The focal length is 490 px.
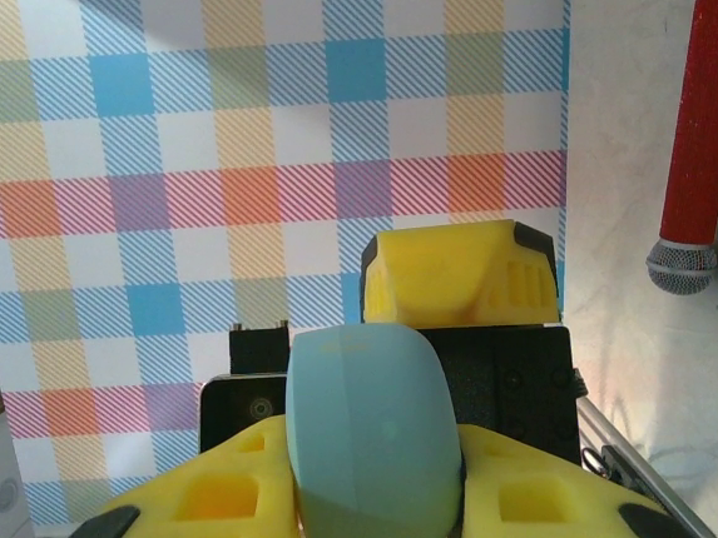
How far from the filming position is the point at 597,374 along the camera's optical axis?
2.087 ft

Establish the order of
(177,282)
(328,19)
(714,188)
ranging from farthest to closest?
1. (177,282)
2. (328,19)
3. (714,188)

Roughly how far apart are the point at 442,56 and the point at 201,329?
0.574 metres

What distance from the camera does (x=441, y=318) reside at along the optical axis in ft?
0.361

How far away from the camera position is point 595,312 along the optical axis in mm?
630

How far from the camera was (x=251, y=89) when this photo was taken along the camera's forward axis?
73.6cm

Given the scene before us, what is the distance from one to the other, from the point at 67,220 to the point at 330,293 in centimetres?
43.2

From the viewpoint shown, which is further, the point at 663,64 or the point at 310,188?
the point at 310,188

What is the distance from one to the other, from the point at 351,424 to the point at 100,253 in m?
0.834

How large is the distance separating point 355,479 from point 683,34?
51.3 centimetres

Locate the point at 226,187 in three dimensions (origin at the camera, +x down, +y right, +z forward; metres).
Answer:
(-0.127, -0.206, 0.768)

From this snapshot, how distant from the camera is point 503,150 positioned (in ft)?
2.453

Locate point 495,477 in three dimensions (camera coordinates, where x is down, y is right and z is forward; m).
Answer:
(0.031, 0.020, 0.072)

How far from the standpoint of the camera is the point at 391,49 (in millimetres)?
720

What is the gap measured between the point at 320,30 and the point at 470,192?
1.076ft

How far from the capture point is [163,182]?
76.8cm

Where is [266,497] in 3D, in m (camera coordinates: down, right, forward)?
(0.032, -0.013, 0.070)

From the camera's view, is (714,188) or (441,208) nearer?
(714,188)

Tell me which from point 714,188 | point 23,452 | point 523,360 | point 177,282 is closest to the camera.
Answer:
point 523,360

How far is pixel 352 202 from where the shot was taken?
76.9 cm

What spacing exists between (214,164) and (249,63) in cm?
16.0

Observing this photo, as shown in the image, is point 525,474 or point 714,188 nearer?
point 525,474

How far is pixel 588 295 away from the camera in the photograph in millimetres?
648
